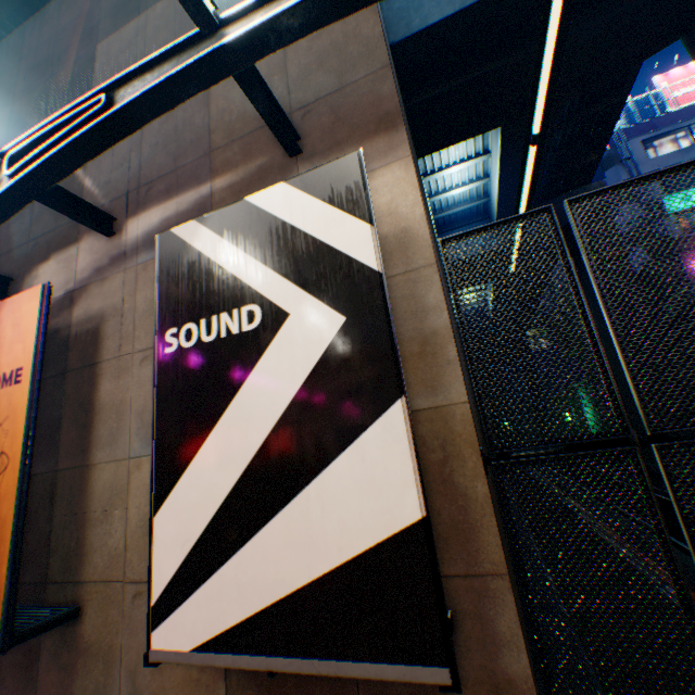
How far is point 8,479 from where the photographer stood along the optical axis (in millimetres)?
4273

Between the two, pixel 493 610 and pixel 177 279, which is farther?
pixel 177 279

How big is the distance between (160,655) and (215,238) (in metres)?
4.00

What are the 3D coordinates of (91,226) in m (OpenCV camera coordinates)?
(-4.21, -1.99, 5.72)

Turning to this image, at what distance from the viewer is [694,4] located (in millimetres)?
8938

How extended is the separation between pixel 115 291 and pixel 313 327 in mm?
4337

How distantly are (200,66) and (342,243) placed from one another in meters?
2.42

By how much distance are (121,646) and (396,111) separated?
7428 millimetres

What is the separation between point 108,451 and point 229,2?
26.1 feet

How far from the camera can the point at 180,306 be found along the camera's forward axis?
3.86 metres

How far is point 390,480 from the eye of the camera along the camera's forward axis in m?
2.65

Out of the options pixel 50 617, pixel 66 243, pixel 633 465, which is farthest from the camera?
pixel 66 243

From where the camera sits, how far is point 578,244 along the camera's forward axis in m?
3.46

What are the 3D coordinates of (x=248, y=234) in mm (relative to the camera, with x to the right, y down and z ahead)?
(-1067, -1219, 3732)

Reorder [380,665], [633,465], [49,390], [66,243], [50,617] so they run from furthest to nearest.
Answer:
[66,243] > [49,390] > [50,617] > [633,465] > [380,665]

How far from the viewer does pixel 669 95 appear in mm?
24328

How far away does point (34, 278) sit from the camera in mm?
6637

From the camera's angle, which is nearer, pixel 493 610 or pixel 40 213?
pixel 493 610

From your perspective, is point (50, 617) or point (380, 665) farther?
point (50, 617)

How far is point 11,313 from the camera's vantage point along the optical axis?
5.07m

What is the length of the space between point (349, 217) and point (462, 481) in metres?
2.71

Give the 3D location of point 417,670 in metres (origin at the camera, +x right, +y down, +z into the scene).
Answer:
(0.47, 2.16, 2.32)

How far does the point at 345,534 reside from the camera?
2684 mm
